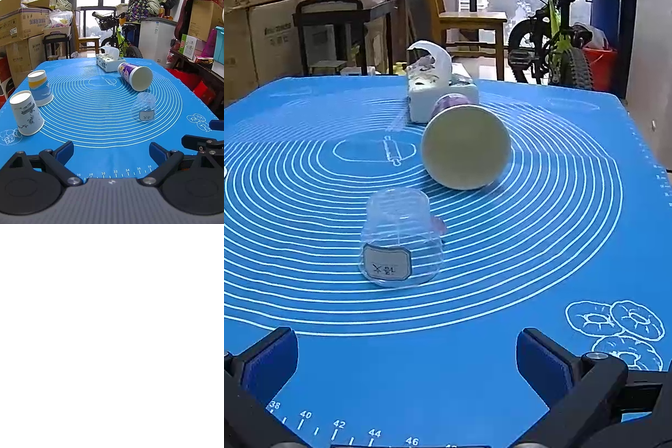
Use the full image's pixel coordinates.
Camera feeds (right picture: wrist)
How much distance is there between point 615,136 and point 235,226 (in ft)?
1.547

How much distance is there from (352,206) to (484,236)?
12.3 centimetres

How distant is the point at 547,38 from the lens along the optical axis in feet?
4.934

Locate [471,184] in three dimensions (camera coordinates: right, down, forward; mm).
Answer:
(22, -37, 383)

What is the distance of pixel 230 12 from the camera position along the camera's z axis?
0.834 metres

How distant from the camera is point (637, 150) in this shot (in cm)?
47.8

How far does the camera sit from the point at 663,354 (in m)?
0.226

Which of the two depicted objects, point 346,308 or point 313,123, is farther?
point 313,123

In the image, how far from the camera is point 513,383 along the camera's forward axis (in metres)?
0.213

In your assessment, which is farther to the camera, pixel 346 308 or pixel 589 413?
pixel 346 308

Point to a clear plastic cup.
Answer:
(400,239)

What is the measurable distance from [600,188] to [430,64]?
1.025ft

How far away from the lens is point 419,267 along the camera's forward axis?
0.279m

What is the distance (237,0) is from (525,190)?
0.841m

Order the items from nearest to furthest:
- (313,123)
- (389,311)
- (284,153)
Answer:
(389,311)
(284,153)
(313,123)

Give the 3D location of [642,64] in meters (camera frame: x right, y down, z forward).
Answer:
(0.877, -0.706, 1.590)

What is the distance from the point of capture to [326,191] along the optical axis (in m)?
0.386

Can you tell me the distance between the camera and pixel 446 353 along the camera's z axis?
231mm
